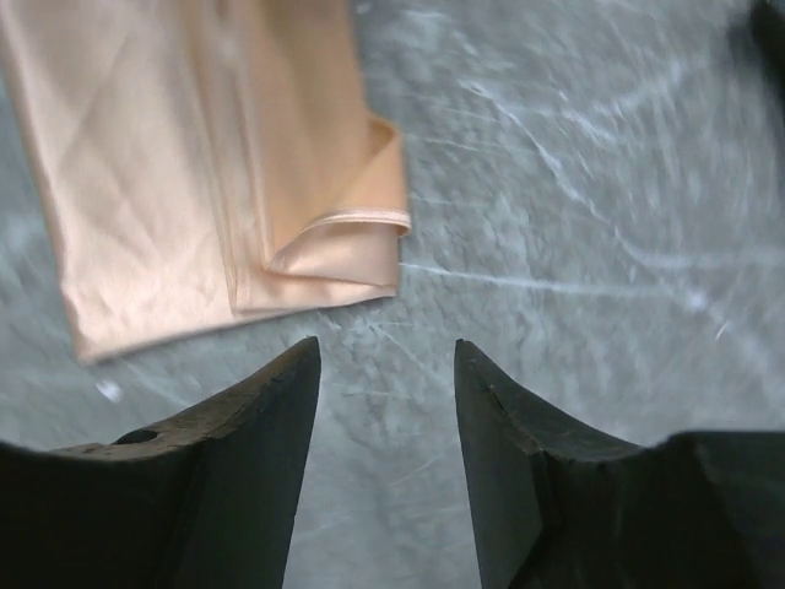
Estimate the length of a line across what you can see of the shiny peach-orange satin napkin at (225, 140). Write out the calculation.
True span ≈ 16.8 cm
Edge pixels: (37, 182), (367, 110)
Span in pixels = √((367 − 37)² + (182 − 110)²) = 338 px
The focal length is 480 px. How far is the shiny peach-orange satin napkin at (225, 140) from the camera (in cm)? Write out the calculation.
Distance from the camera = focal length × true span ÷ span in pixels = 480 × 16.8 ÷ 338 = 23.9 cm
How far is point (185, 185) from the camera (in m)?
0.243
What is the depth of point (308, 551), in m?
0.272
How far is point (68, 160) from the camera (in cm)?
23.5
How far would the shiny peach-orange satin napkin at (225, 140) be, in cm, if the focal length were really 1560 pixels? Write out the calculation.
Distance from the camera = focal length × true span ÷ span in pixels = 1560 × 16.8 ÷ 338 = 77.5 cm
